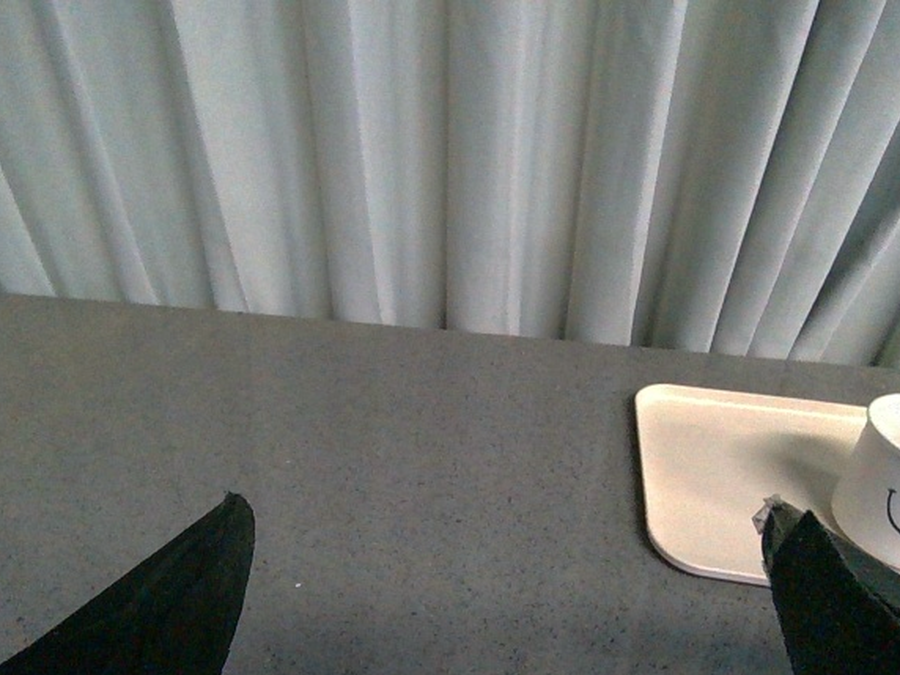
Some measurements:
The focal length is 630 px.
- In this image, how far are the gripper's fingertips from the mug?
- 37.0cm
